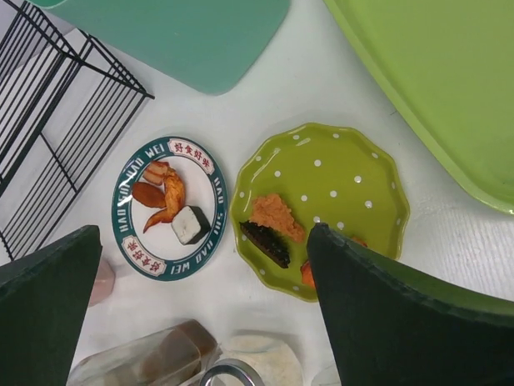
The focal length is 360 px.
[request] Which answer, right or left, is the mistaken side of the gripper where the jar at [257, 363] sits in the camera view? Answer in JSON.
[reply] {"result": "left"}
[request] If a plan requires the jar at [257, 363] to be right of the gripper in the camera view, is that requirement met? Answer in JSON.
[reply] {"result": "yes"}
